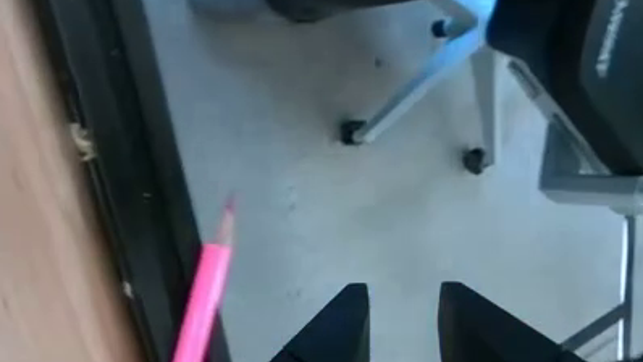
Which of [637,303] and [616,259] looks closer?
[616,259]

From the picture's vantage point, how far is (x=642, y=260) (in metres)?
2.120

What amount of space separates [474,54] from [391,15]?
0.778 feet

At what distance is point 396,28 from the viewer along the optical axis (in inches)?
47.06

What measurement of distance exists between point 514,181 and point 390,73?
546 millimetres

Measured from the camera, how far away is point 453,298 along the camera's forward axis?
0.299 feet

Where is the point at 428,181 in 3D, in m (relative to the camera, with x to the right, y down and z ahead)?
(0.274, 0.003, 1.317)

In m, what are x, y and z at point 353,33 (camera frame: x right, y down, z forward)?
(0.069, -0.312, 1.130)

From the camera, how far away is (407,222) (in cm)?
130.4

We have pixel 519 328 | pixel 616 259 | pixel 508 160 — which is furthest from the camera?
pixel 616 259

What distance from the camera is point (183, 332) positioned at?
14.7cm

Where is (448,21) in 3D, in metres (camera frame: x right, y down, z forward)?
(0.305, -0.379, 1.260)

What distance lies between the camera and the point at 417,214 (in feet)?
4.319

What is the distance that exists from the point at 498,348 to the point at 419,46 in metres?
1.232

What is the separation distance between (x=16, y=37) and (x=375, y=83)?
1098mm

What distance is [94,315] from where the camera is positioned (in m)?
0.139

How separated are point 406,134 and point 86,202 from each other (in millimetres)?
1157

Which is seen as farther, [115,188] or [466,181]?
[466,181]

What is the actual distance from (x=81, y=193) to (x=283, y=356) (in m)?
0.087

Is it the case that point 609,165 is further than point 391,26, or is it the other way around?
point 391,26

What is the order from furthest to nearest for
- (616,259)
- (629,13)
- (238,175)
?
(616,259), (238,175), (629,13)

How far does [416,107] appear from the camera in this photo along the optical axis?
125.9 centimetres

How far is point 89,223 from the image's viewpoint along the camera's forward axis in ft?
0.445
